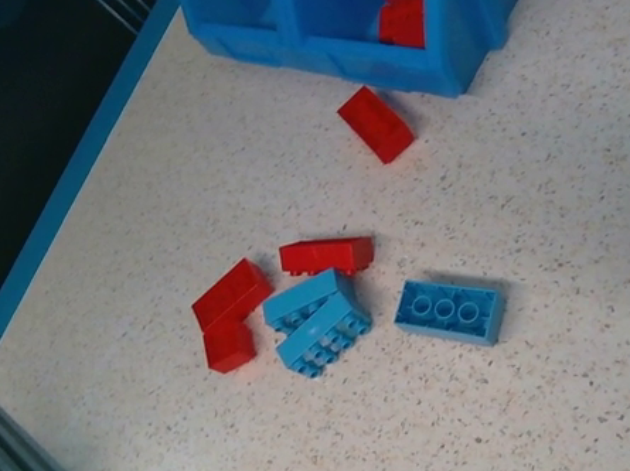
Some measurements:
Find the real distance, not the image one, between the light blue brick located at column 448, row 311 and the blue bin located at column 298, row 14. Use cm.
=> 27.2 centimetres
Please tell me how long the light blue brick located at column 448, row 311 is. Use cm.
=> 6.7 centimetres
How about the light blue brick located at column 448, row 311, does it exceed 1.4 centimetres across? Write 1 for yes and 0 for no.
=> 1
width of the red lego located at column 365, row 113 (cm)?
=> 3.0 centimetres
